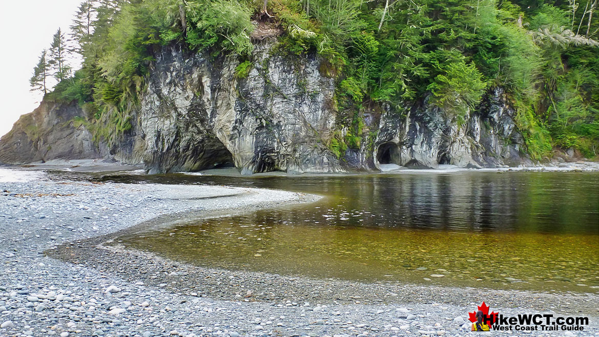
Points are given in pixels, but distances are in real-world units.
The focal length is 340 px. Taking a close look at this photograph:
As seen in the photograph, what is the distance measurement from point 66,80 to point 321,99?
52401 millimetres

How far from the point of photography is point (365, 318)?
14.3 feet

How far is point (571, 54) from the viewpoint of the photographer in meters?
44.2

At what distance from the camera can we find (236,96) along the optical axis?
33.2 m

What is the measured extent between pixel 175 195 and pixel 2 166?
56835mm

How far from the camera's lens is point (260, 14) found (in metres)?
33.5

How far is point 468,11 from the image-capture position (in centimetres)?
3575

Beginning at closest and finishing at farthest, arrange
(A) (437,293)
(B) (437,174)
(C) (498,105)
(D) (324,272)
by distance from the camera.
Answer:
1. (A) (437,293)
2. (D) (324,272)
3. (B) (437,174)
4. (C) (498,105)

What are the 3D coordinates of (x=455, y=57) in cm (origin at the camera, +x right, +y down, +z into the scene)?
(1527, -1088, 3359)

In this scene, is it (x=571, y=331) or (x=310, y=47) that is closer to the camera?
(x=571, y=331)

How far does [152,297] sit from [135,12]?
3430 centimetres

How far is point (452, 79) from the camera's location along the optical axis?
33312mm

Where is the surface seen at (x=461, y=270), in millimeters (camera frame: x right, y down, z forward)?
(2970, 1860, 6266)

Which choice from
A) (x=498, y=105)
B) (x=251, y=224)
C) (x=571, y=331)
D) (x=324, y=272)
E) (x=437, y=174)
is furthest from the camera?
(x=498, y=105)

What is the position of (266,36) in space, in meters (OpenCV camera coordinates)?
(-3.17, -12.62, 32.66)

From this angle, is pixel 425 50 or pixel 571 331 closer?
pixel 571 331

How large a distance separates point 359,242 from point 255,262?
9.17 ft

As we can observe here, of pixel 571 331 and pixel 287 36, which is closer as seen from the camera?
pixel 571 331

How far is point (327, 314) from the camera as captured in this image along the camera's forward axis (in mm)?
4496

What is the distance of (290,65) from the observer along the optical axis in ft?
109

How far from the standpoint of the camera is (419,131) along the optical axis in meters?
37.3

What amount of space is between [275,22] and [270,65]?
4.35 m

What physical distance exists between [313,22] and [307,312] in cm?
3419
